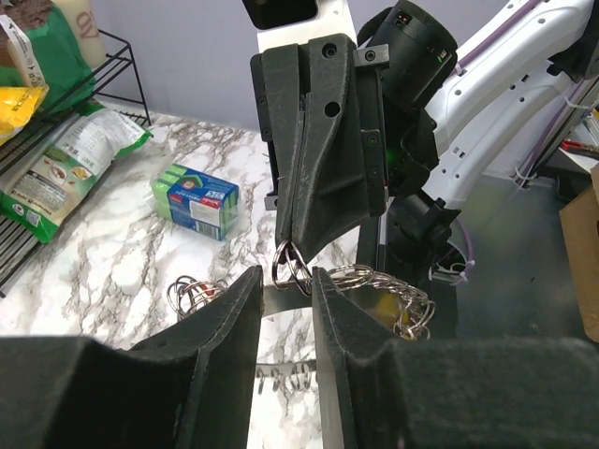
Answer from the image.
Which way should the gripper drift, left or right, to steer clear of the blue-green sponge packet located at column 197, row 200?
right
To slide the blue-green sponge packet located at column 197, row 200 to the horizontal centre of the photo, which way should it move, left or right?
right
